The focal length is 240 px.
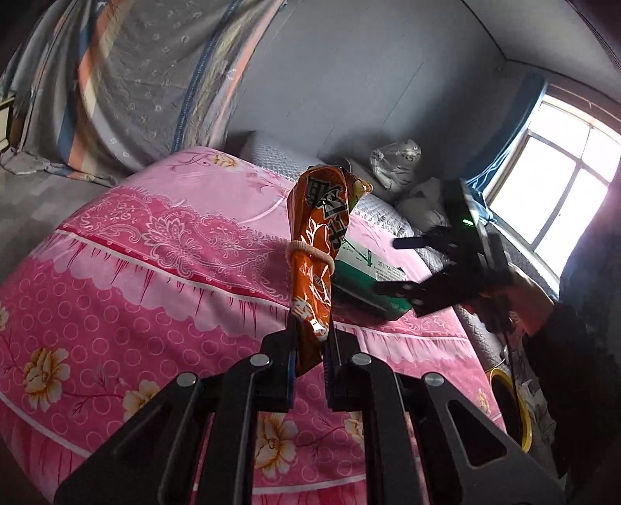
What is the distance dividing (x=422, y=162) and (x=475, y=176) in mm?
652

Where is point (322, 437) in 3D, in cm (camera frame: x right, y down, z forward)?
(0.9, 14.7, 14.8)

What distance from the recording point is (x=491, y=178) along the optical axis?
1.69 meters

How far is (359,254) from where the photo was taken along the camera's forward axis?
31.8 cm

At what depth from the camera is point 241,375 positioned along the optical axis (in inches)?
2.63

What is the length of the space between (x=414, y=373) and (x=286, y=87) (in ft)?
6.33

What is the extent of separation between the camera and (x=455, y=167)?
225.7cm

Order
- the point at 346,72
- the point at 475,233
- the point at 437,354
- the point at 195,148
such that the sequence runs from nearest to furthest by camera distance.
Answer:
1. the point at 475,233
2. the point at 437,354
3. the point at 195,148
4. the point at 346,72

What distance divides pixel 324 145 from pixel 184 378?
6.841 feet

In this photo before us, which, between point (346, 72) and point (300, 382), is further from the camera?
point (346, 72)

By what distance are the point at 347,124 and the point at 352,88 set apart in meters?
0.33

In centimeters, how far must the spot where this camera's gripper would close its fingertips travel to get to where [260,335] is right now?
10.0

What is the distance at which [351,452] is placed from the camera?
143 millimetres

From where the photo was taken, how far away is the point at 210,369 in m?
0.16

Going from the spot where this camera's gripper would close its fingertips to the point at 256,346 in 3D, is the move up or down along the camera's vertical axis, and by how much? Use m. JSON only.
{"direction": "down", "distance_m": 0.048}

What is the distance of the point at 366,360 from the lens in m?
0.08

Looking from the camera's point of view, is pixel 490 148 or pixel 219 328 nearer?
pixel 219 328

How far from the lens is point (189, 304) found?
0.633ft

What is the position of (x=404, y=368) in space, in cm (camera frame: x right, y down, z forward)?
(12.0, 14.8, 26.4)

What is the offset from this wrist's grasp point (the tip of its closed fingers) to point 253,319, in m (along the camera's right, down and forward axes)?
(-0.055, 0.029, 0.089)

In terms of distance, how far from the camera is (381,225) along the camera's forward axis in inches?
50.28

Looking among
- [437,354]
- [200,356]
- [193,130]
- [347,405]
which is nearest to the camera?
[347,405]

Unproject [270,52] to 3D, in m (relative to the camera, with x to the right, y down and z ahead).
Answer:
(-0.301, -1.492, 1.300)

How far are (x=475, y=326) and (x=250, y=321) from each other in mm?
1071

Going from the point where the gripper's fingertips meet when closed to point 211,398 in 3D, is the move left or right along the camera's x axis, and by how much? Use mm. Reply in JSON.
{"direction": "left", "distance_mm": 31}

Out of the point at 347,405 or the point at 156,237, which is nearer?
the point at 347,405

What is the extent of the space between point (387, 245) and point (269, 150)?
103.9cm
